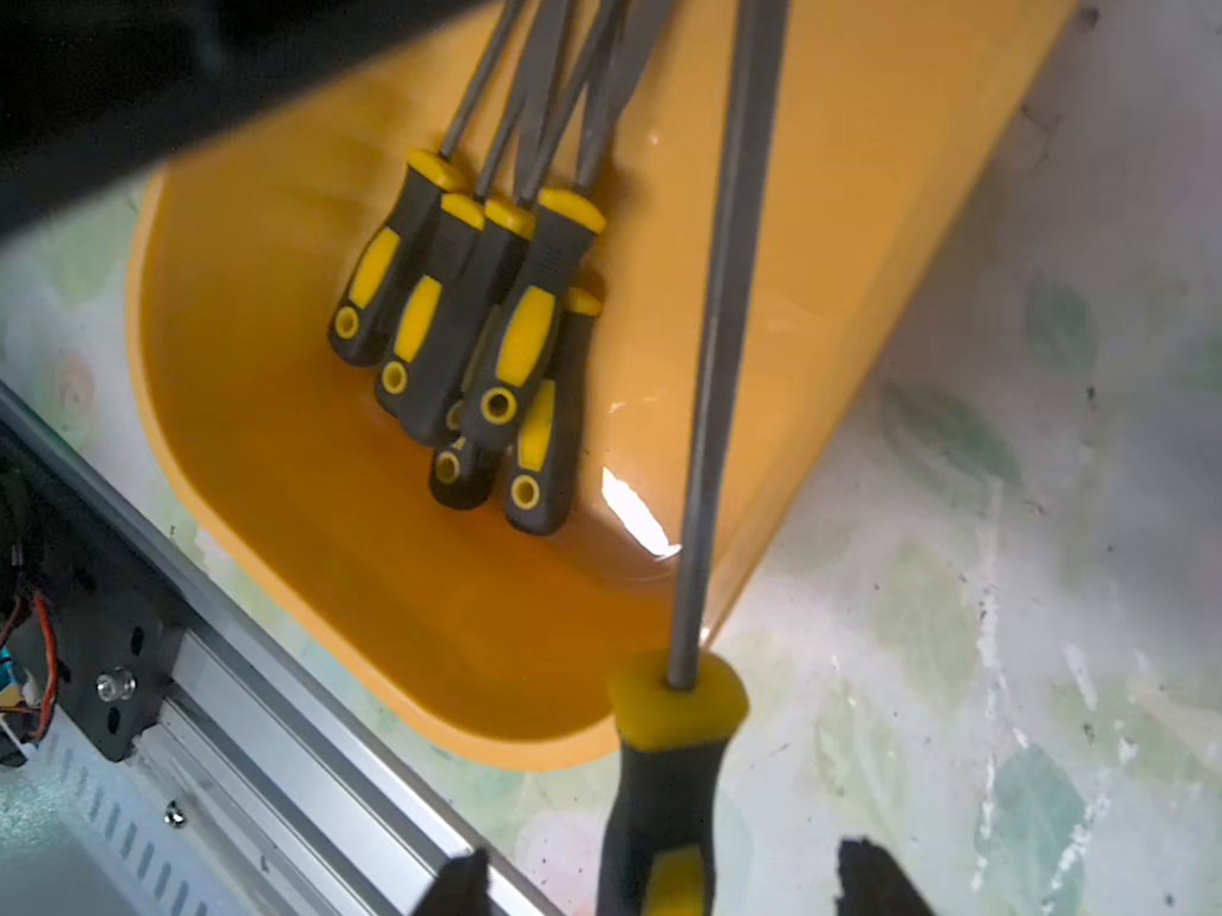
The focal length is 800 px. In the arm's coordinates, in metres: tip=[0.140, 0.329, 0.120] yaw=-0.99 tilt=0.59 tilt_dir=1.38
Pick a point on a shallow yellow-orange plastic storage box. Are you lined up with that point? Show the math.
Shallow yellow-orange plastic storage box: at (245, 251)
Spot straight below the gripper: (834, 616)
Gap right in the picture ≈ -0.140 m
Gap up in the picture ≈ 0.082 m
Picture right, in the arm's axes = (cos(yaw), sin(yaw)) = (cos(-0.99), sin(-0.99)) = (0.549, -0.836)
Picture up, in the arm's axes = (-sin(yaw), cos(yaw)) = (0.836, 0.549)
Move = gap right · picture right + gap up · picture up = -0.140 · (0.549, -0.836) + 0.082 · (0.836, 0.549) = (-0.008, 0.162) m
Goal = tip + move = (0.140, 0.329) + (-0.008, 0.162) = (0.132, 0.491) m
Distance to move = √((-0.008)² + 0.162²) = 0.162 m
Lined up (within 0.02 m)? 0.162 ≥ 0.02, so no
